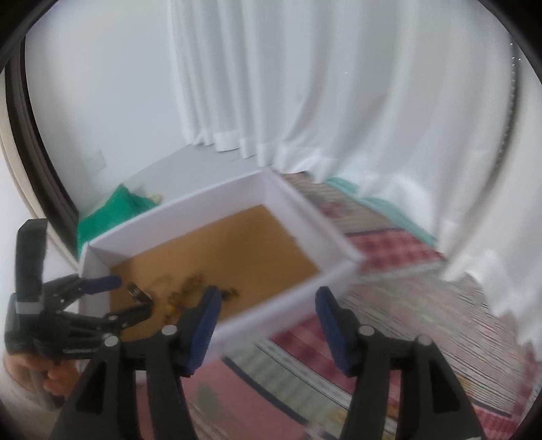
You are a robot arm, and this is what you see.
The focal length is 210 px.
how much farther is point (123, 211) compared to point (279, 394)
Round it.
around 27 centimeters
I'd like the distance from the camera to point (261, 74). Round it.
around 46 centimeters
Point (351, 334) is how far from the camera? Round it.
around 8 centimeters
